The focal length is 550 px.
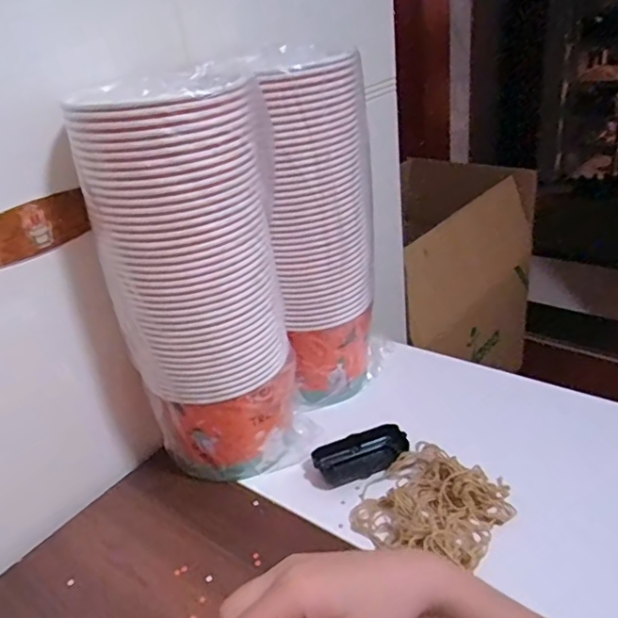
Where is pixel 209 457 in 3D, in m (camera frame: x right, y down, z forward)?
(-0.113, 0.169, 0.630)

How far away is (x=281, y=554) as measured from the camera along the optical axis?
0.560m

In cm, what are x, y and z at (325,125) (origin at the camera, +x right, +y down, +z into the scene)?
(1.7, -18.6, 56.2)

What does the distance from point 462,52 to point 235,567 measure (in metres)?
2.165

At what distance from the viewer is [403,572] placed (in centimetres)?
30.2

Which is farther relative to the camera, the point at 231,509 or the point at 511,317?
the point at 511,317

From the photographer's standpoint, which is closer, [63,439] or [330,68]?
[330,68]

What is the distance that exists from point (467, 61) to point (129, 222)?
6.846ft

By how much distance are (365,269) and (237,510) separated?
31.6 cm

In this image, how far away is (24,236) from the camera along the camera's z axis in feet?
1.743

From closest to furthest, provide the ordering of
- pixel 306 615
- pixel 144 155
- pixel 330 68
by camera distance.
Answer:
pixel 306 615 → pixel 144 155 → pixel 330 68

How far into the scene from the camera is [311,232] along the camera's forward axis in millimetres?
610

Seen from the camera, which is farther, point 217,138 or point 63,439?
point 63,439

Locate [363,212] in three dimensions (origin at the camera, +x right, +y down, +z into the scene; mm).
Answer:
(64, -114, 652)

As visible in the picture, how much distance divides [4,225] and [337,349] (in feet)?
1.292

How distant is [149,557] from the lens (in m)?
0.576

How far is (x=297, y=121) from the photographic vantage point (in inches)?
21.60

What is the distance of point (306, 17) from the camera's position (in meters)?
1.016

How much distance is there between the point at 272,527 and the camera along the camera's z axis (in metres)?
0.590

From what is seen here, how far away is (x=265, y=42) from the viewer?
3.543 feet

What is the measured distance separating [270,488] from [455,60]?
6.931 ft

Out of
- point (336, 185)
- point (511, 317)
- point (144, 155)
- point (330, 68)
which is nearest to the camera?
point (144, 155)

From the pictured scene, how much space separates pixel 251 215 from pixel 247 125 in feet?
0.263
